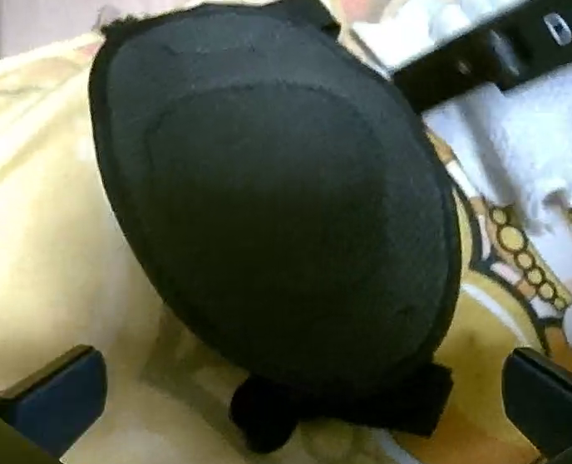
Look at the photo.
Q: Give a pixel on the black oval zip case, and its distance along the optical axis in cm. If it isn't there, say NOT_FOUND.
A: x=278, y=192, 16.8cm
